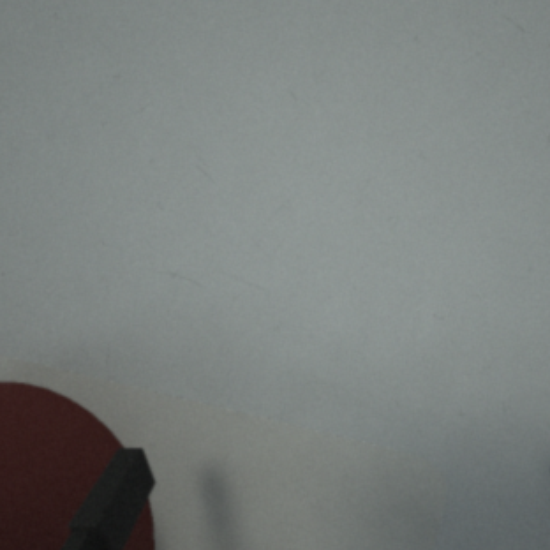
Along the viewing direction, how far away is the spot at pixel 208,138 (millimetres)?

128 millimetres

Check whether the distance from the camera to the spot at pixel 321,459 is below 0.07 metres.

no

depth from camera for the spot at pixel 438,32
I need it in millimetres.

108 millimetres

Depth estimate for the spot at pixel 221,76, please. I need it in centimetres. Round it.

13 centimetres

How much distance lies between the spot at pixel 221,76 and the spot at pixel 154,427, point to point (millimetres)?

111 millimetres

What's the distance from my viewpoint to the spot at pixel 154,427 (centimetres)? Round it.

13 centimetres

